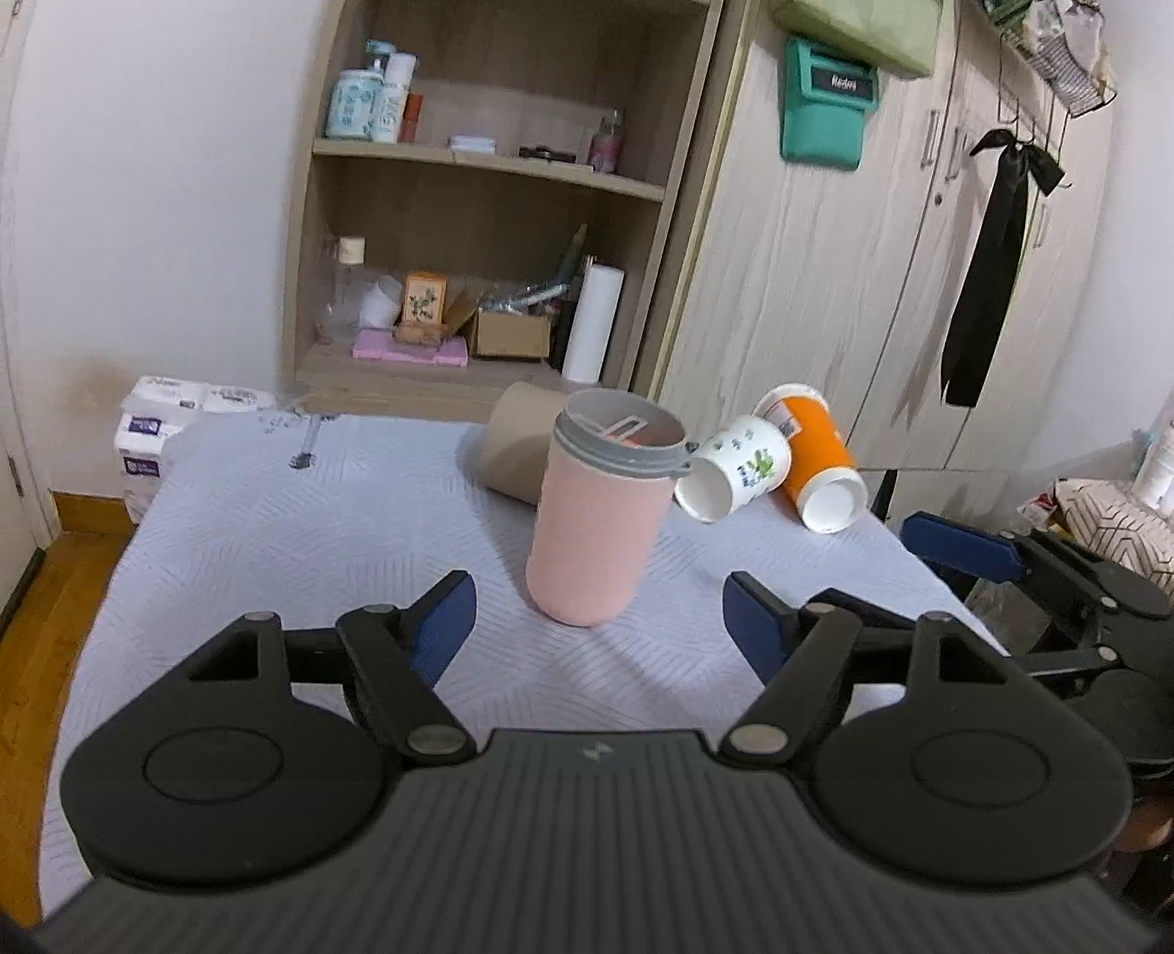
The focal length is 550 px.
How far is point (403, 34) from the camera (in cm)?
67.5
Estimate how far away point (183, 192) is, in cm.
73.7
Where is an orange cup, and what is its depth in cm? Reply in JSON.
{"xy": [825, 488], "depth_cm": 41.7}
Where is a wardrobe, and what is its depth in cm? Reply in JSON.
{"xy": [825, 279], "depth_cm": 72.4}
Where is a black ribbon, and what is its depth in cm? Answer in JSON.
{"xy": [980, 312], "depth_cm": 69.6}
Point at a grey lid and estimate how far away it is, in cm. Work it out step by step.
Position in the image: (617, 445)
Endpoints: (558, 416), (688, 451)
Apparent size = √((688 − 558)² + (451 − 416)²) = 135 px
Real size ≈ 5.8 cm
Depth = focal length × real size ÷ apparent size = 550 × 5.8 ÷ 135 = 23.6 cm
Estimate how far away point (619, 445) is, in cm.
22.5
